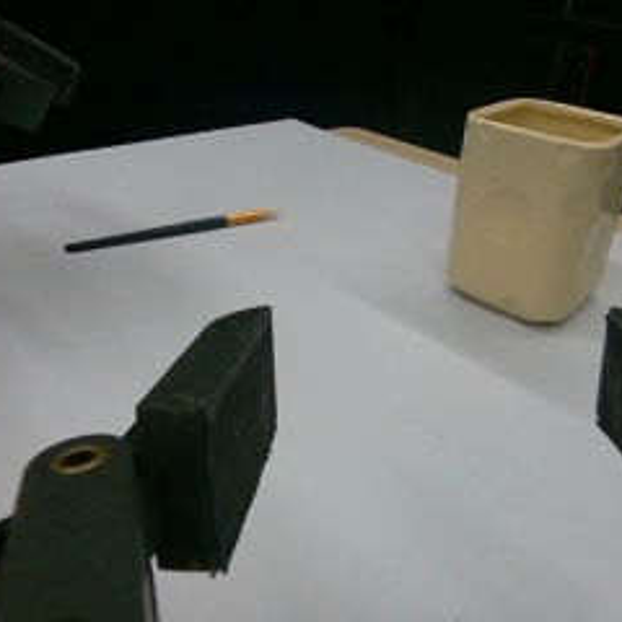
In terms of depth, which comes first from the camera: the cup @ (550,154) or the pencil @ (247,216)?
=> The cup is nearer.
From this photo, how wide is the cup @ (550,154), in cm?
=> roughly 9.3 centimetres
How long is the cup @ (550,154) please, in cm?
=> It measures roughly 13.2 centimetres.
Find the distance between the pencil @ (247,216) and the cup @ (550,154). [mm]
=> It's about 243 millimetres.
